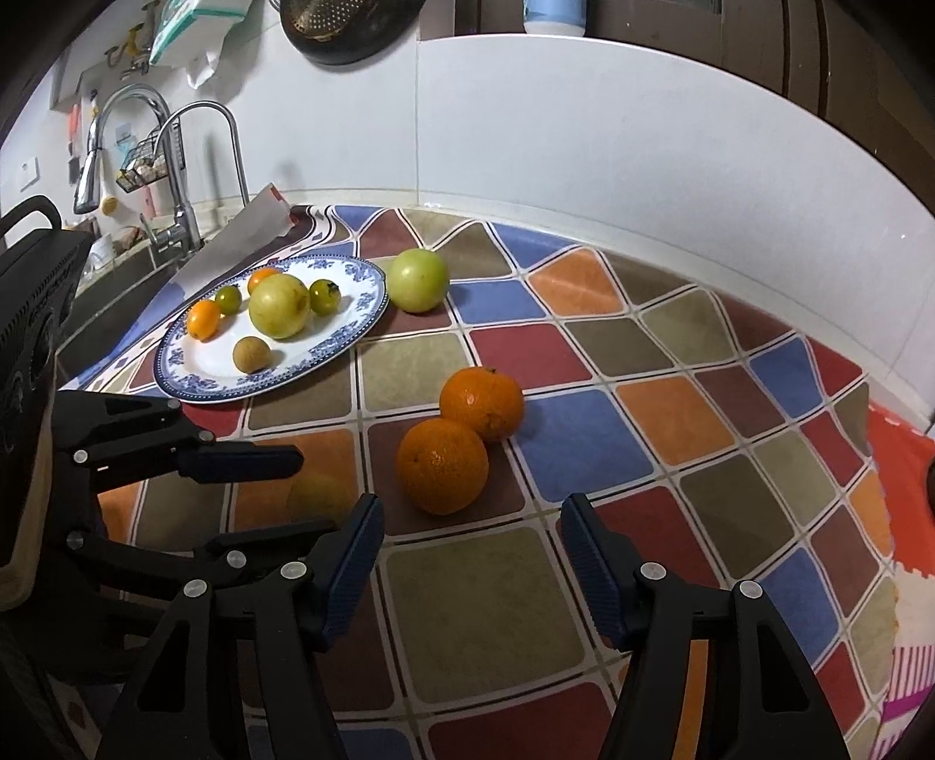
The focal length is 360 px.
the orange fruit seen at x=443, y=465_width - 39 millimeters
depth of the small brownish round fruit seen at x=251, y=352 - 207 millimeters
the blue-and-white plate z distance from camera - 213 millimeters
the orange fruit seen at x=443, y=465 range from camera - 140 millimeters
